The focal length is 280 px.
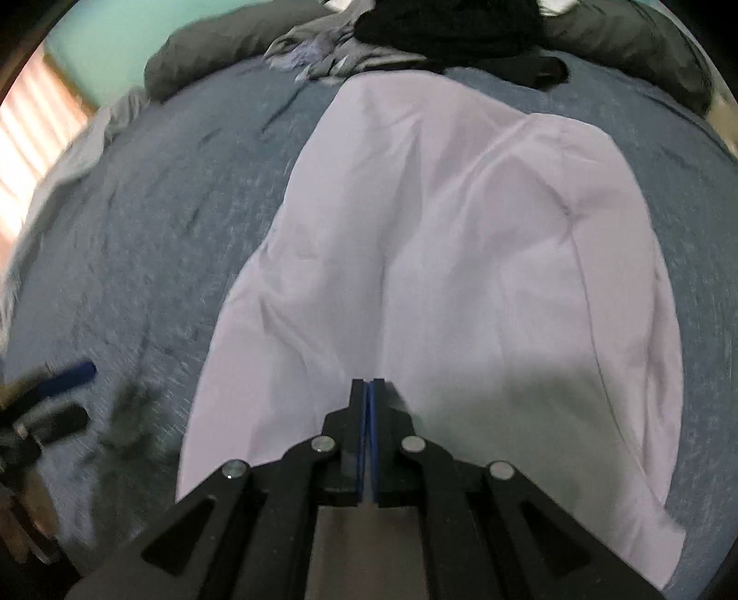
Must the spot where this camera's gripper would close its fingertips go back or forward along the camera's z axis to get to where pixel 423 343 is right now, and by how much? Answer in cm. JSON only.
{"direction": "back", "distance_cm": 2.1}

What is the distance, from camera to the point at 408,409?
0.332 ft

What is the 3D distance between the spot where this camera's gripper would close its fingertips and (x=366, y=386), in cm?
2.5

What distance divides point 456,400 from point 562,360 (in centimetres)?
4.5

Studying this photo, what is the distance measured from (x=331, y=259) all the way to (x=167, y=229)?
0.21 meters

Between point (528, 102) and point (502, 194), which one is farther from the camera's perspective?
point (528, 102)

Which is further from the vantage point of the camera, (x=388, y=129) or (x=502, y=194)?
(x=388, y=129)

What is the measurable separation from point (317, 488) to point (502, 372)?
7.5 cm

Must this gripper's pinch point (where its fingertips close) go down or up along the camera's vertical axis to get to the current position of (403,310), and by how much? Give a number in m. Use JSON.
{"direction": "up", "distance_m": 0.039}

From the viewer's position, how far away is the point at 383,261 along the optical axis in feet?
0.40

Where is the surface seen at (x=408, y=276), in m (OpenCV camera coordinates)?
(0.017, -0.017, 0.117)

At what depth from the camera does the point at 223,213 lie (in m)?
0.20

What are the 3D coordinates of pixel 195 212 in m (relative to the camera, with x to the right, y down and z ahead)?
(-0.156, -0.095, 0.212)

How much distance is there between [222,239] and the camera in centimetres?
19.4

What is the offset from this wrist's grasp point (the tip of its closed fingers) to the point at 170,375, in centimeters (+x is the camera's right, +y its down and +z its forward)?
(-13.4, 0.2, 2.8)

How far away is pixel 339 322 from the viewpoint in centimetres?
11.8

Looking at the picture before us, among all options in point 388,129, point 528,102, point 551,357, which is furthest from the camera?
point 528,102

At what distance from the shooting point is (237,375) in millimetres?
122

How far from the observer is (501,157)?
117 mm

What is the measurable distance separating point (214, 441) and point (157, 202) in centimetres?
28.2

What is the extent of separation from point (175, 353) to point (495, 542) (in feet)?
0.66

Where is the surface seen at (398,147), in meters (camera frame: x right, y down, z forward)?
(0.017, -0.090, 0.132)

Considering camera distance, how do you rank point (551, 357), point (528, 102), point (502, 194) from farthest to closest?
point (528, 102), point (502, 194), point (551, 357)

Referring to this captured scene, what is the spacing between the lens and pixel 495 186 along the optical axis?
11.3cm

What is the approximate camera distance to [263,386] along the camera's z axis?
117mm

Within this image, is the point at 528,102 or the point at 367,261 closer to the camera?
the point at 367,261

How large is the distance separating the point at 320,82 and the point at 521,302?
0.37 metres
